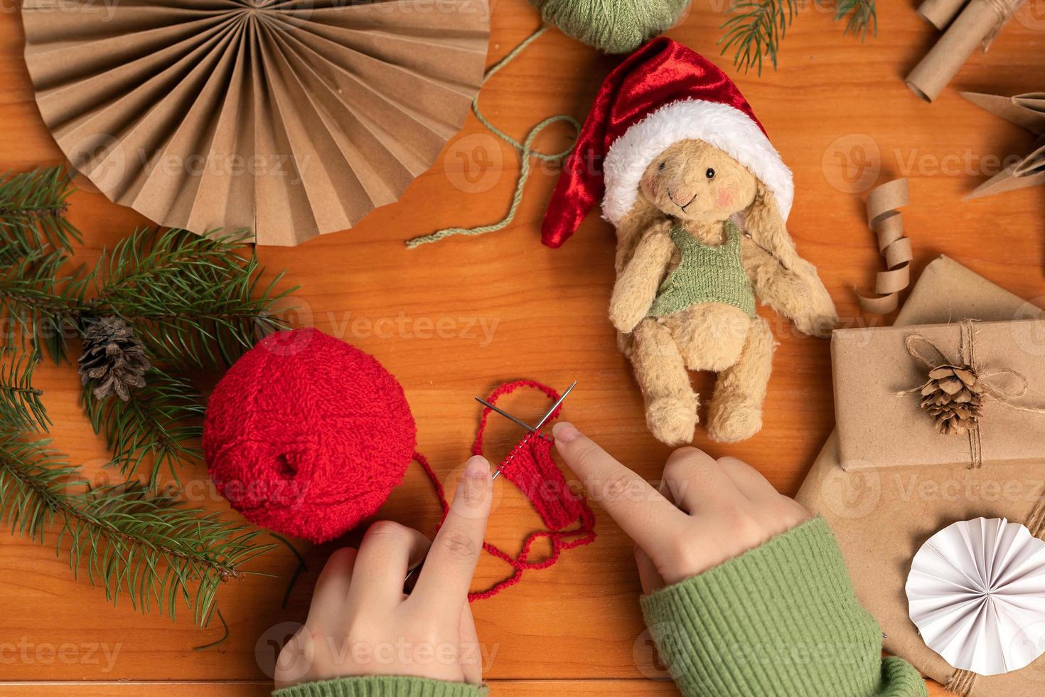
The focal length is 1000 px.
please estimate depth for the teddy bunny toy
Answer in centimetres.
Answer:
59.0 centimetres
Give your best guess for how wide the red yarn ball at <307, 434> is. Answer in centimetres.
Answer:
10.9 centimetres
how far away is the teddy bunny toy at <689, 238> from the curled paper ribbon at <888, 247>
Answer in centimetres.
Answer:
13.7 centimetres
With the gripper opened to 5.9 centimetres, will the red santa hat fit between the fingers?
Answer:
no
I'd like the real length of the curled paper ribbon at <888, 247>, please. Answer in centimetres.
Answer:
8.4 centimetres
How wide is the teddy bunny toy, so I know how far to open the claw? Answer in centimetres.
Answer:
14.2 centimetres
